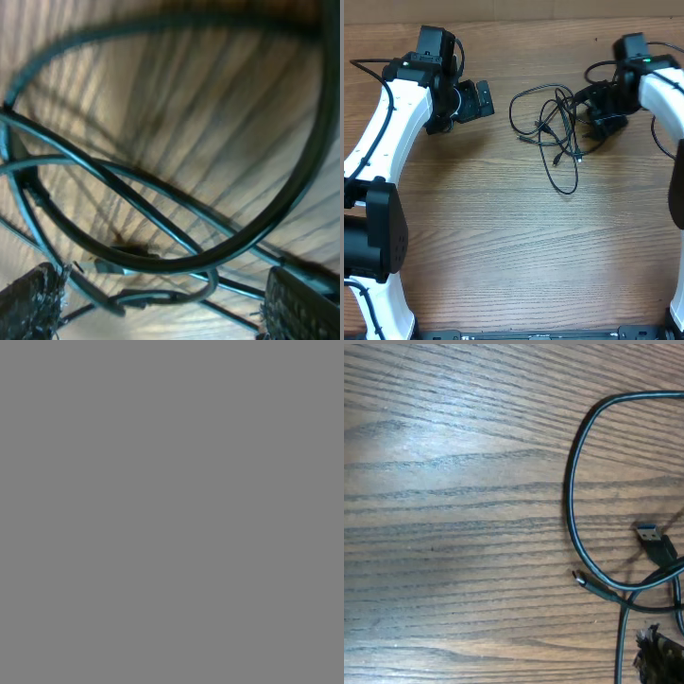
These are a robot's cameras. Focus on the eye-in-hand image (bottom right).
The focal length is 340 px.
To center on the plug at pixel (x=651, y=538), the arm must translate right.
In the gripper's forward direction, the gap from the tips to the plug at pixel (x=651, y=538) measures 13 centimeters.
